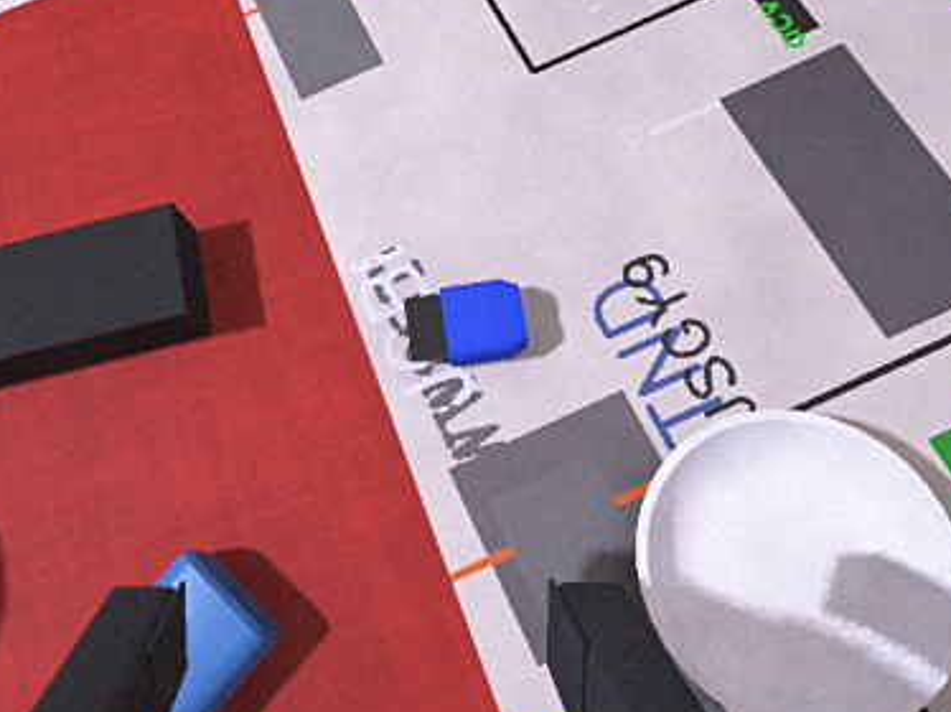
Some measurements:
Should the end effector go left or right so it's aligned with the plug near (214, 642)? Left.
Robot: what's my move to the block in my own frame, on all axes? Left: 12 cm, up: 4 cm, forward: 13 cm.
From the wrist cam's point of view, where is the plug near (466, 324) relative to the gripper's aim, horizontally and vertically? Right: 3 cm, up: 4 cm.
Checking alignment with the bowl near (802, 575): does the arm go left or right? Right.
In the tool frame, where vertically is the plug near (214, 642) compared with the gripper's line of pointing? Down: 5 cm.
